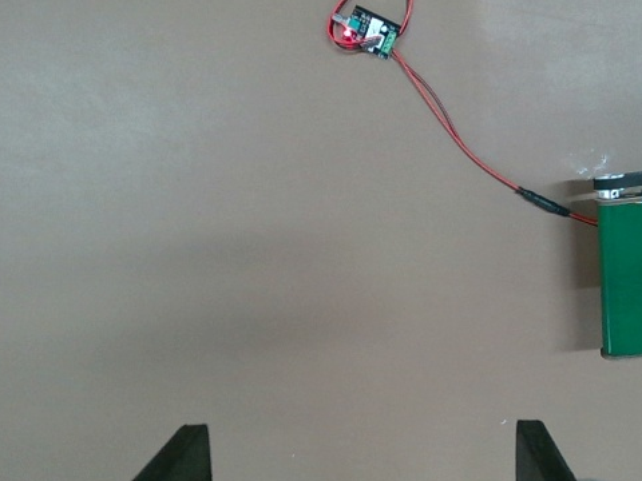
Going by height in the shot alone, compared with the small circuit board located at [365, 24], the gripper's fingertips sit lower.
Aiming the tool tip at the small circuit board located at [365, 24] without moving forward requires 0.023 m to the left and 0.239 m up.
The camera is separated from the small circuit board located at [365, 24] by 0.503 m.
